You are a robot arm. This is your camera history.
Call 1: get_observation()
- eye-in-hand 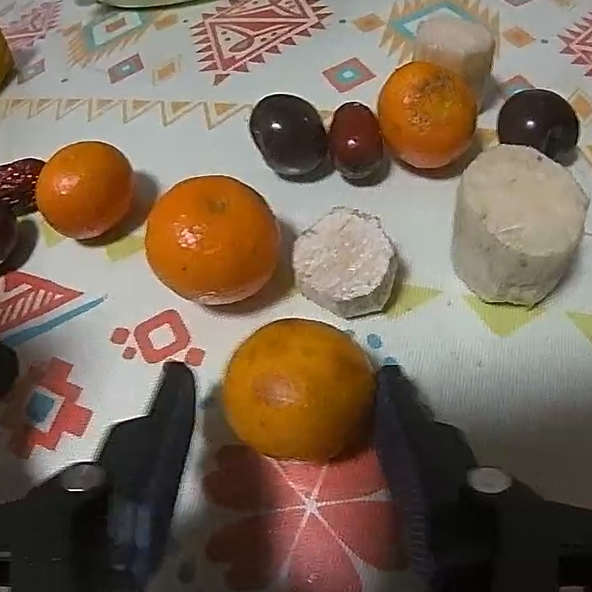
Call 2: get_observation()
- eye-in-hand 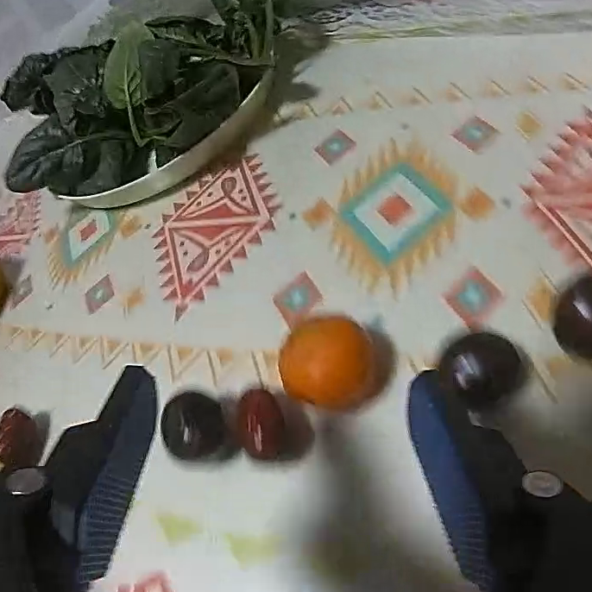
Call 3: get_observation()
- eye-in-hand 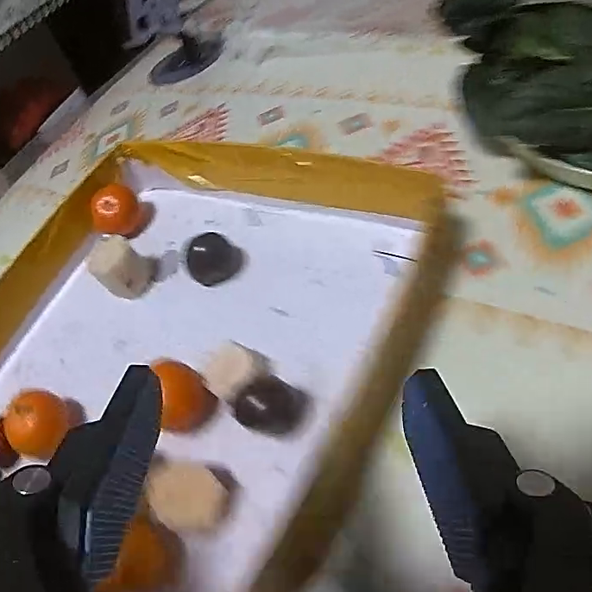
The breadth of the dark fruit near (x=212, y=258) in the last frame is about 1.2 in.
